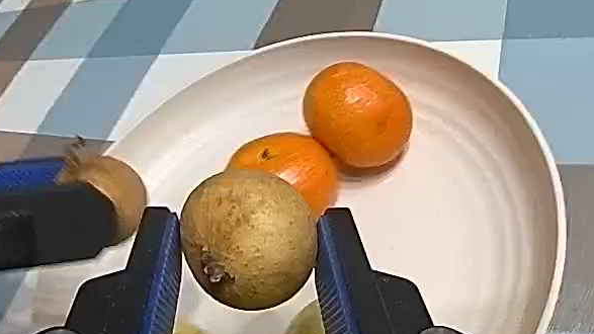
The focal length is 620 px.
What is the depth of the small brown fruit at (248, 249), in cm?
12.0
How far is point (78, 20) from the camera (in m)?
0.446
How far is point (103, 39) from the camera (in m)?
0.408
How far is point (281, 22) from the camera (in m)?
0.335
